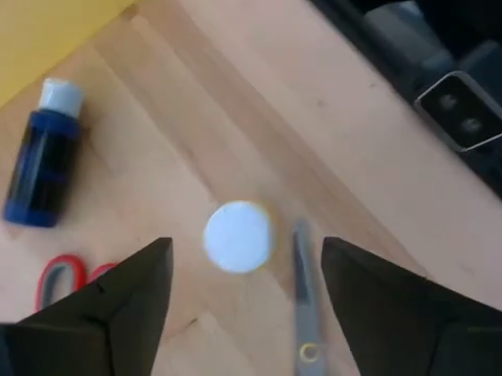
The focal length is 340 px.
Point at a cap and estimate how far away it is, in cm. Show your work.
Position in the image: (61, 100)
Opposite edges: (57, 111), (66, 80)
Size in the image = sqrt((66 - 57)^2 + (111 - 80)^2) = 32 px
Physical size ≈ 2.1 cm
Depth = focal length * physical size / size in the image = 340 * 2.1 / 32 = 22.3 cm
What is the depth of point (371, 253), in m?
0.092
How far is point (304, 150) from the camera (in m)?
0.227
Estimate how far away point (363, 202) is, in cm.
21.9
